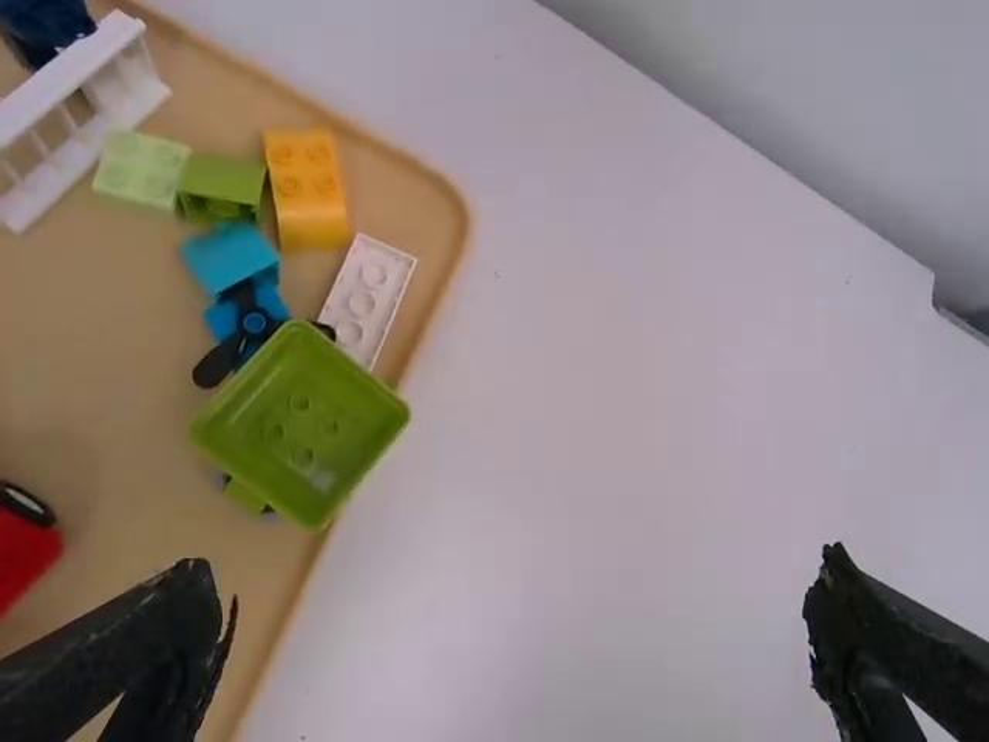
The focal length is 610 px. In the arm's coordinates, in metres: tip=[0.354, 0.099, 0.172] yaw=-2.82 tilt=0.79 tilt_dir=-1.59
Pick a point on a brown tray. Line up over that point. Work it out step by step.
Brown tray: at (444, 231)
Going straight down, the gripper lands at: (370, 564)
Gap right in the image ≈ 0.028 m
Gap up in the image ≈ 0.173 m
Image right, in the arm's axes = (cos(yaw), sin(yaw)) = (cos(-2.82), sin(-2.82)) = (-0.949, -0.316)
Image up, in the arm's axes = (-sin(yaw), cos(yaw)) = (0.316, -0.949)
Move = gap right × image right + gap up × image up = 0.028 × (-0.949, -0.316) + 0.173 × (0.316, -0.949) = (0.028, -0.173) m
Target = tip + move = (0.354, 0.099) + (0.028, -0.173) = (0.382, -0.074) m
Length of the move = √(0.028² + (-0.173)²) = 0.175 m
Lined up already (within 0.02 m)? 0.175 ≥ 0.02, so no
